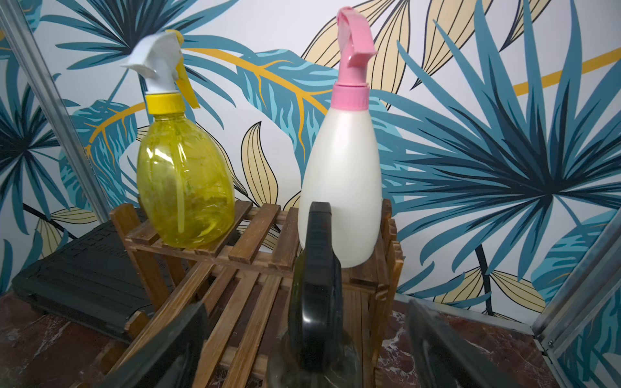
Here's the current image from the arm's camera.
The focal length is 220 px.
Q1. Lateral offset direction of the yellow bottle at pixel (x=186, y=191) relative to the TCP: left or right?
A1. left

Q2. How far forward, along the gripper's axis, is the yellow bottle from the tips of the jaws (metres)?
A2. 0.120 metres

